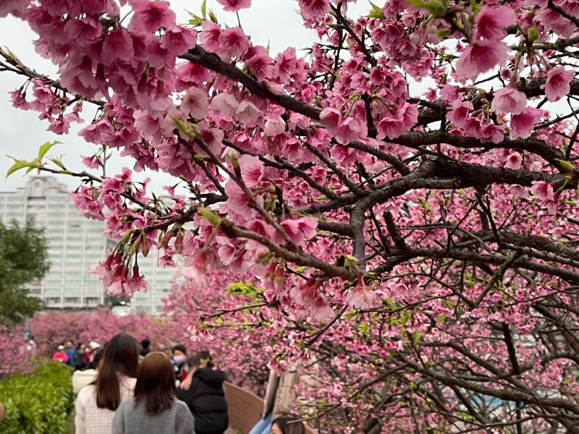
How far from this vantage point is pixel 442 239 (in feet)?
20.3

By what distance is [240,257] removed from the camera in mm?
1471

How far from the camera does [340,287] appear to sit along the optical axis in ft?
7.86

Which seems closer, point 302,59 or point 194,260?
point 194,260

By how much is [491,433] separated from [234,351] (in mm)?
6874

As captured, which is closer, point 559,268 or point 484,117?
point 484,117

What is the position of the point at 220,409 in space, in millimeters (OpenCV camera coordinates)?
(-801, 2236, 6324)

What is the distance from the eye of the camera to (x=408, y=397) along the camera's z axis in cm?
632

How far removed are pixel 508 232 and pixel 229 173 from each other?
2429 mm

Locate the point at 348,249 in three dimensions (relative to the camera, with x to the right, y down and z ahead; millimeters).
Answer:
(448, 250, 4141)

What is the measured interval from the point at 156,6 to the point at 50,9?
0.73ft

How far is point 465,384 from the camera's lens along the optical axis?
3.46m

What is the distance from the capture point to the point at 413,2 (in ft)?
3.62

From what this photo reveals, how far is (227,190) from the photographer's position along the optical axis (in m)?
1.22

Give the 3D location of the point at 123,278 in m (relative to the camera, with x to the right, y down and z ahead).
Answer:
(-0.47, 0.17, 1.54)

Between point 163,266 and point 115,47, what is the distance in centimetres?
110

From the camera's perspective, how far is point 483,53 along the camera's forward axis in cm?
121

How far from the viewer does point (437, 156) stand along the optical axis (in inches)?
76.6

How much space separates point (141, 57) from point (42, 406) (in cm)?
665

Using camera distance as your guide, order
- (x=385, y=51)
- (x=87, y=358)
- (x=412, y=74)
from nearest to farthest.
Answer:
1. (x=385, y=51)
2. (x=412, y=74)
3. (x=87, y=358)

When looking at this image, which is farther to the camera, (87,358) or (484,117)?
(87,358)

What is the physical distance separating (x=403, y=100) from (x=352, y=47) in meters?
0.96

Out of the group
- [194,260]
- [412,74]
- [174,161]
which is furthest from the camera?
[412,74]
